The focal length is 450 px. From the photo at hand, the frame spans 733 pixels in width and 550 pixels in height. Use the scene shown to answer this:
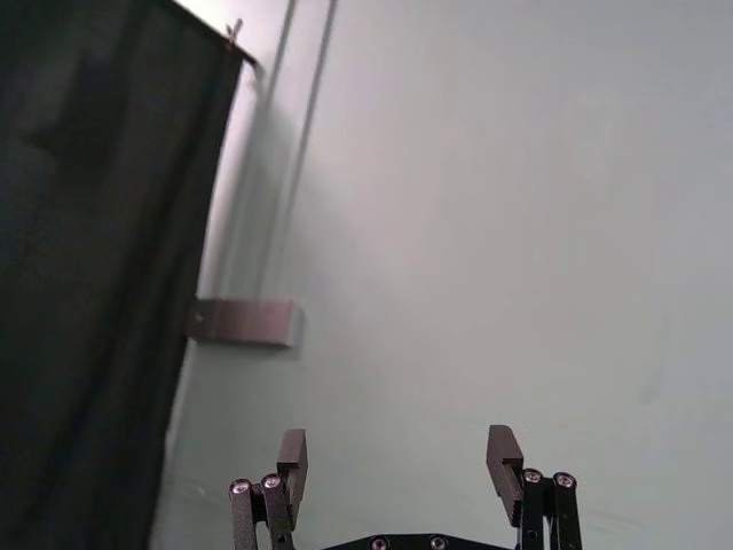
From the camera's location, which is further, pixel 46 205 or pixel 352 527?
pixel 46 205

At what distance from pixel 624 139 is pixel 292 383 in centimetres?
72.4

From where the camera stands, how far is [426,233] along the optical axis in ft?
2.769

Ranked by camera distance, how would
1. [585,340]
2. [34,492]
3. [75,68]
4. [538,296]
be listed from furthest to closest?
1. [75,68]
2. [34,492]
3. [538,296]
4. [585,340]

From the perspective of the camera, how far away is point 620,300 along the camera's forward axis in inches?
26.45

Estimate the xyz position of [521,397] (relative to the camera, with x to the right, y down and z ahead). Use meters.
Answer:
(0.239, 0.185, 0.688)

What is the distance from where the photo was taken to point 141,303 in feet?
3.066

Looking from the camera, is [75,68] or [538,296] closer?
[538,296]

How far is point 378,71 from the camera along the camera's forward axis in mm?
1013

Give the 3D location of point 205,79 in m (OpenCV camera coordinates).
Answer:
(-0.393, -0.482, 1.098)

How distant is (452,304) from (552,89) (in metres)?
0.438

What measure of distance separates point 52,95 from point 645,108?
106.2 cm

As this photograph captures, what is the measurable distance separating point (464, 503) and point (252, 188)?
80.0cm

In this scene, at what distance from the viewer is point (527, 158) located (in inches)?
31.68

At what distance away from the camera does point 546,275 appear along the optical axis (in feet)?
2.390

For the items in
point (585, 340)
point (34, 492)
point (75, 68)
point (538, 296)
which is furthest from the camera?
point (75, 68)

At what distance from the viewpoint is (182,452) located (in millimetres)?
918

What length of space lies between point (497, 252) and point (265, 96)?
29.20 inches

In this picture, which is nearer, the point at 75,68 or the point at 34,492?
the point at 34,492

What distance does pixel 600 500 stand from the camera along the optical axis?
60.6cm

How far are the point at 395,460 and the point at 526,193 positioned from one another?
1.659ft

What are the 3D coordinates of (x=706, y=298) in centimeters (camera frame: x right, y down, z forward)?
(47.7, 3.1, 62.6)

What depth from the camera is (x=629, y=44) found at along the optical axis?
78.8 centimetres
